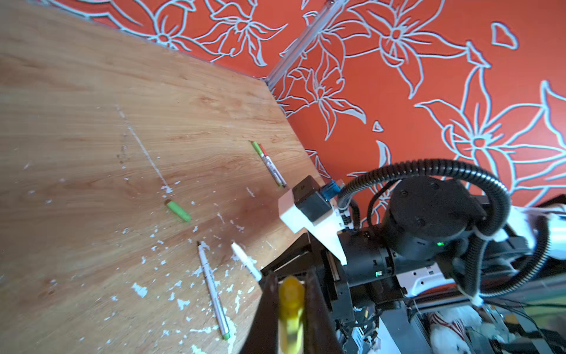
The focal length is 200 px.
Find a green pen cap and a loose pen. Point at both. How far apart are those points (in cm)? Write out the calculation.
Green pen cap: pixel (179, 211), depth: about 32.1 cm
Loose pen: pixel (212, 291), depth: about 29.8 cm
Offset in the image plane: about 12.5 cm
Depth offset = 32.1 - 29.8 = 2.3 cm
Straight-line distance = sqrt(offset in the image plane^2 + depth offset^2) = sqrt(12.5^2 + 2.3^2) = 12.7 cm
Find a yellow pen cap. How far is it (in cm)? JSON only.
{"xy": [291, 301], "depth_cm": 7.5}
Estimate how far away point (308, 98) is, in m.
0.846
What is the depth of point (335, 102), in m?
0.792
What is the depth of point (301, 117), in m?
0.878
